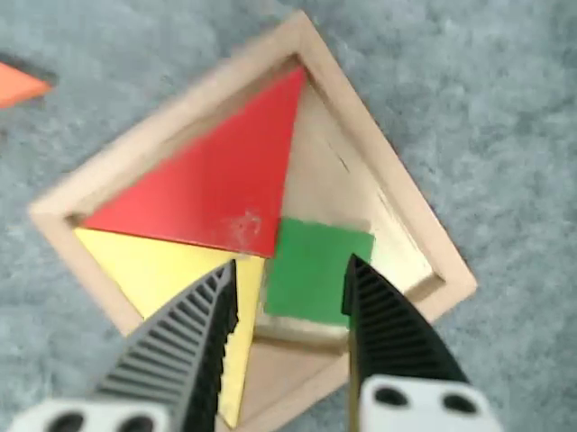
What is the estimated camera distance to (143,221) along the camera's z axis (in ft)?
0.498

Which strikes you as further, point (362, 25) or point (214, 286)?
point (362, 25)

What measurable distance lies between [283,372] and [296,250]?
0.169 ft

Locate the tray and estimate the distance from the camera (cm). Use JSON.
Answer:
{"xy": [166, 126], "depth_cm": 14.9}

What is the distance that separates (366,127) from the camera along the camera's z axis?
0.152 meters

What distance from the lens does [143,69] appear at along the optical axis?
0.508ft

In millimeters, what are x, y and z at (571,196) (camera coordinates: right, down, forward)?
(118, -9, 169)

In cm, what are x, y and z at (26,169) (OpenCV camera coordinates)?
(-10.1, -1.9, 15.8)

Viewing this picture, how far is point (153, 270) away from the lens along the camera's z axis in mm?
156

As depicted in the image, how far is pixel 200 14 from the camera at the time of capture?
0.153 metres

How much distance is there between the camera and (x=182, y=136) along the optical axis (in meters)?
0.151

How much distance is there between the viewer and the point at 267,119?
0.149 metres

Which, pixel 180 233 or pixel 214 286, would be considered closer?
pixel 214 286

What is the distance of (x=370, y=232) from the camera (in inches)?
6.51

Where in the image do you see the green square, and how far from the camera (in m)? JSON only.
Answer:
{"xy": [312, 262], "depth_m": 0.158}

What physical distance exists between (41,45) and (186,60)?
5.4 centimetres

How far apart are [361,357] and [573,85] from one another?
0.150 metres

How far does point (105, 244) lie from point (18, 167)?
46 mm
